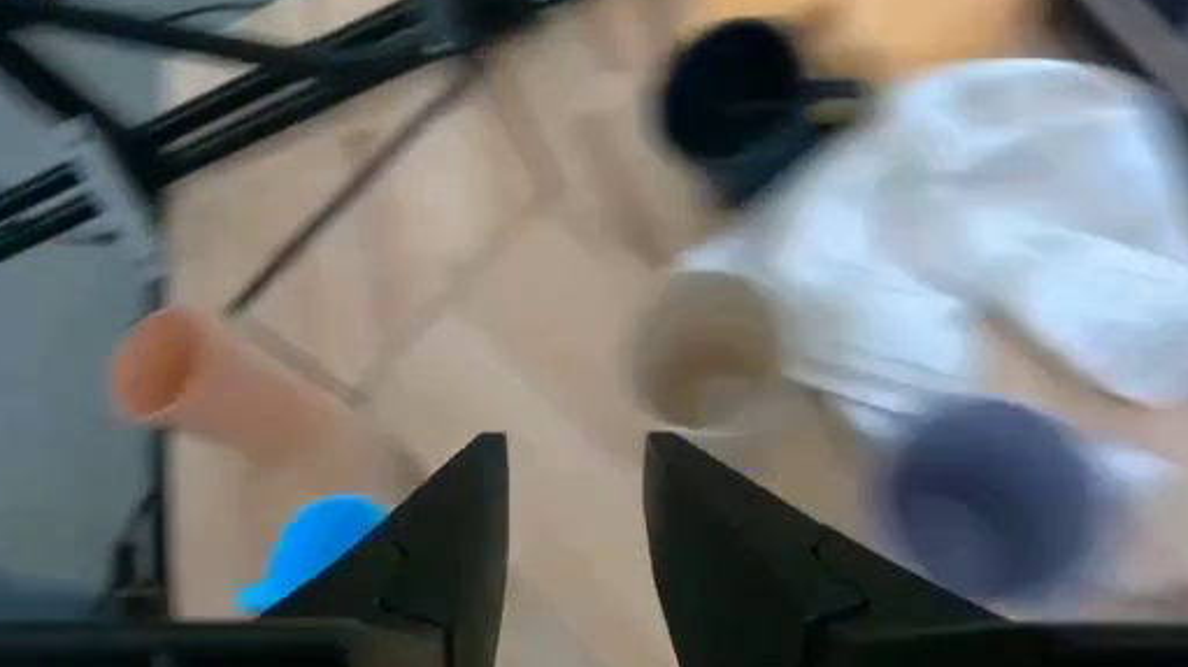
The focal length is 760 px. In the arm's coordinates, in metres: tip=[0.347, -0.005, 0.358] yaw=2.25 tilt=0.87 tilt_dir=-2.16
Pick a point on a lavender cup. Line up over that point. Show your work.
Lavender cup: at (986, 489)
Where the gripper would land: (757, 644)
Gap right in the image ≈ 0.107 m
Gap up in the image ≈ 0.050 m
Image right, in the arm's axes = (cos(yaw), sin(yaw)) = (cos(2.25), sin(2.25)) = (-0.628, 0.778)
Image up, in the arm's axes = (-sin(yaw), cos(yaw)) = (-0.778, -0.628)
Move = gap right · image right + gap up · image up = 0.107 · (-0.628, 0.778) + 0.050 · (-0.778, -0.628) = (-0.106, 0.052) m
Target = tip + move = (0.347, -0.005) + (-0.106, 0.052) = (0.241, 0.047) m
Distance to move = √((-0.106)² + 0.052²) = 0.118 m
Lined up to begin with (within 0.02 m)? 0.118 ≥ 0.02, so no
